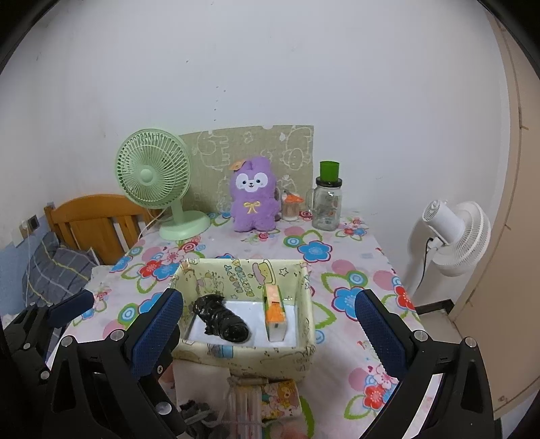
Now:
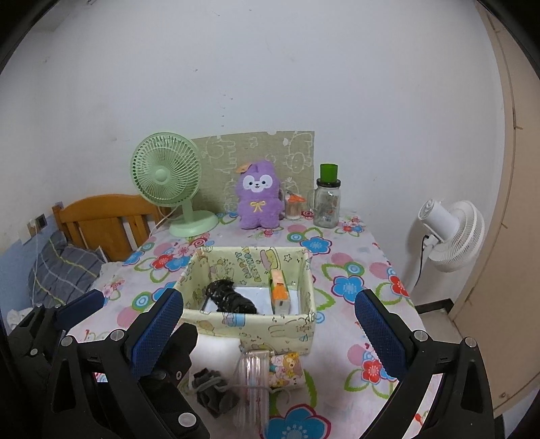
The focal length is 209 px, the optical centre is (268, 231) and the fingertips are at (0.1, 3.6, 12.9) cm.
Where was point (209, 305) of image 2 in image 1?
[197, 323]
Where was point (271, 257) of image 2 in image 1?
[264, 271]
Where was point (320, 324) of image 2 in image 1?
[319, 344]
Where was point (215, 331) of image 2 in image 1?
[201, 360]
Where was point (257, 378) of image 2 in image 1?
[248, 413]
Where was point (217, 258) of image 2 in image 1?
[205, 271]
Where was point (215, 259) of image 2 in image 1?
[203, 272]
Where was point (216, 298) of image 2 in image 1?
[204, 316]
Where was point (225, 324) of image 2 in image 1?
[211, 355]
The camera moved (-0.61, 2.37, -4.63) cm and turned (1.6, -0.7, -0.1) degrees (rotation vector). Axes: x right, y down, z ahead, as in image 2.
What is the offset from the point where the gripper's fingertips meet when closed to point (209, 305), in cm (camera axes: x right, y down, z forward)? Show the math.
Match in image 1: (197, 323)
Lens distortion: too large to triangulate
Depth by eye ≈ 35.5 cm
Right of the camera ≈ -10.8 cm
Down from the camera ≈ 13.5 cm
Offset = (right, down, depth) - fingertips = (-10.8, 13.5, 35.5) - (0.1, 3.6, 12.9) = (-10.9, 9.9, 22.6) cm
Between the fingers? no
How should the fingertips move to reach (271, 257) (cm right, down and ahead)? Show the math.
Match in image 1: (264, 271)
Lens distortion: small
Corrected for the turn = (264, 271) rotated by (-1.6, 0.7, 0.1) degrees = (266, 277)
Shift in y = 277 - 257 = 20 px
Pixels from centre = 277 - 231 = 46 px
Depth = (focal length × move down - pixels from centre × move ahead) / shift = (209 × 2.37 - 46 × (-4.63)) / 20 = (495.33 - (-212.98)) / 20 = 708.31 / 20 = 35.4 cm
Right of the camera = (x - centre x) × depth / focal length = (271 - 268) × 35.4 / 209 = 0.5 cm
Down from the camera = (y - centre y) × depth / focal length = (257 - 231) × 35.4 / 209 = 4.4 cm
Offset = (right, down, depth) - fingertips = (0.5, 4.4, 35.4) - (0.1, 3.6, 12.9) = (0.4, 0.8, 22.5) cm
Between the fingers? no
